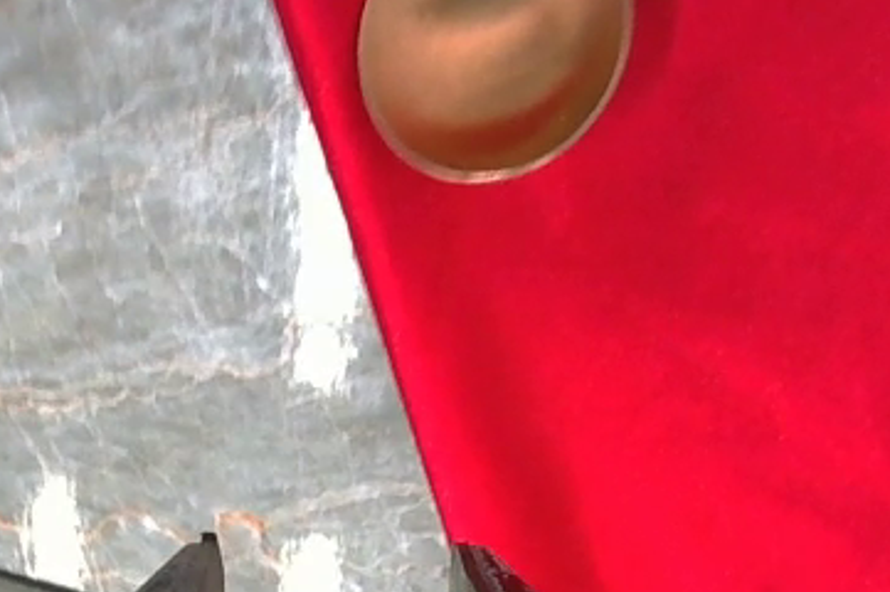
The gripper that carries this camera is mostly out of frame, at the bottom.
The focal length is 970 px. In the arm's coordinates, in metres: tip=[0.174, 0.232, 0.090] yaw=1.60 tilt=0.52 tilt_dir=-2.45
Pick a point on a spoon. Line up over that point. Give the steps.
Spoon: at (496, 8)
Where the gripper would land: (449, 380)
Offset right in the image ≈ 0.009 m
Offset up in the image ≈ 0.077 m
Image right, in the arm's axes = (cos(yaw), sin(yaw)) = (cos(1.60), sin(1.60)) = (-0.029, 1.000)
Image up, in the arm's axes = (-sin(yaw), cos(yaw)) = (-1.000, -0.029)
Move = offset right × image right + offset up × image up = 0.009 × (-0.029, 1.000) + 0.077 × (-1.000, -0.029) = (-0.077, 0.007) m
Goal = tip + move = (0.174, 0.232) + (-0.077, 0.007) = (0.097, 0.239) m
Distance to move = √((-0.077)² + 0.007²) = 0.077 m
Lined up to begin with (within 0.02 m)? 0.077 ≥ 0.02, so no
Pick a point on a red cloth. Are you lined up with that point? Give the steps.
Red cloth: at (772, 376)
Where the gripper would land: (449, 380)
Offset right in the image ≈ 0.065 m
Offset up in the image ≈ 0.009 m
Image right, in the arm's axes = (cos(yaw), sin(yaw)) = (cos(1.60), sin(1.60)) = (-0.029, 1.000)
Image up, in the arm's axes = (-sin(yaw), cos(yaw)) = (-1.000, -0.029)
Move = offset right × image right + offset up × image up = 0.065 × (-0.029, 1.000) + 0.009 × (-1.000, -0.029) = (-0.011, 0.065) m
Goal = tip + move = (0.174, 0.232) + (-0.011, 0.065) = (0.163, 0.297) m
Distance to move = √((-0.011)² + 0.065²) = 0.066 m
Lined up (within 0.02 m)? 0.066 ≥ 0.02, so no
